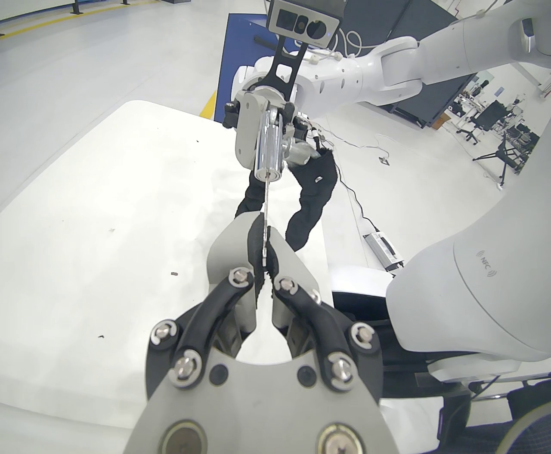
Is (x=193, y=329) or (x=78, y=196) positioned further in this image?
(x=78, y=196)

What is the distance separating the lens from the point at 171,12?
3.625m

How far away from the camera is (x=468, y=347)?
10.96 inches

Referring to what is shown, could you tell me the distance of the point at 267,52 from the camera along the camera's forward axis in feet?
2.831

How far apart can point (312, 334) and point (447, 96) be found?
5043 millimetres

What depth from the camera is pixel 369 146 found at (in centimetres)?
256.0

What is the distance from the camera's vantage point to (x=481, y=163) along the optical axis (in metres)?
3.682

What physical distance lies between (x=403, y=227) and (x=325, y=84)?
1.804 m

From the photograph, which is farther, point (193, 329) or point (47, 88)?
point (47, 88)

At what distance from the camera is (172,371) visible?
0.189ft

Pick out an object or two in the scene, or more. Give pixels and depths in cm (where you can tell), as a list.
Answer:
- shiny metal lock cylinder (268,150): 15.1 cm
- thin silver key (266,202)

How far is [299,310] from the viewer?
82 mm

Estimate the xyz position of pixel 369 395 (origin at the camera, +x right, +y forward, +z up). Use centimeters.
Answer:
(2.9, 5.4, -4.6)

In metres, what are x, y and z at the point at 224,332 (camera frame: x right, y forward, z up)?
(-0.015, 0.080, -0.040)

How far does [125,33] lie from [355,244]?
3831mm

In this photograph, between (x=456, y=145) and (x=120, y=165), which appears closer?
(x=120, y=165)

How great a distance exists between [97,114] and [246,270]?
2.003m

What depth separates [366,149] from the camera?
250.1 centimetres
